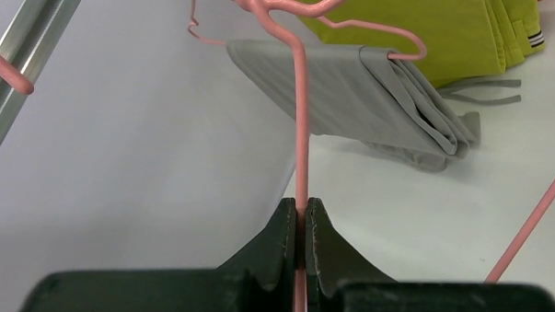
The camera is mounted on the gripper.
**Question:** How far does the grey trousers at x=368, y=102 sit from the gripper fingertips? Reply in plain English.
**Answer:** Distance from the fingertips to the grey trousers at x=368, y=102: 0.242 meters.

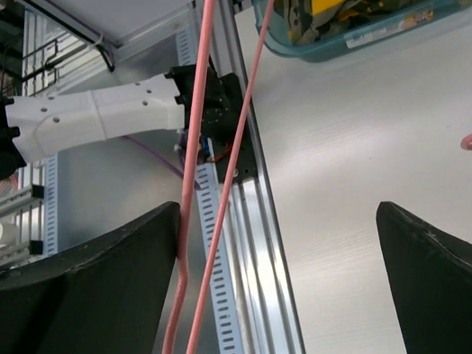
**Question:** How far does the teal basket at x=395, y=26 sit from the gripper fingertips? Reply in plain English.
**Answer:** Distance from the fingertips to the teal basket at x=395, y=26: 0.436 meters.

